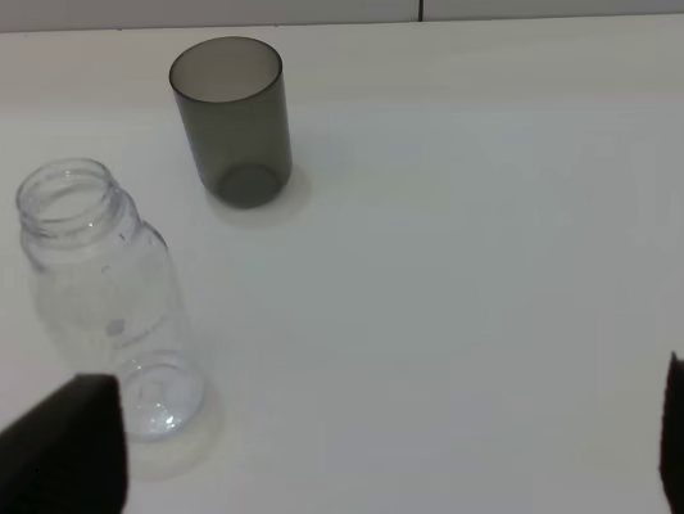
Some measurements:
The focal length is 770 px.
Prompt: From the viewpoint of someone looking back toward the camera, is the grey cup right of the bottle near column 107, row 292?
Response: no

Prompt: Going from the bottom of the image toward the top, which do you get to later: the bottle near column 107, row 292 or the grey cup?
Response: the grey cup

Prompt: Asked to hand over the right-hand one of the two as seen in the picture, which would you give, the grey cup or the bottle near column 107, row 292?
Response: the grey cup

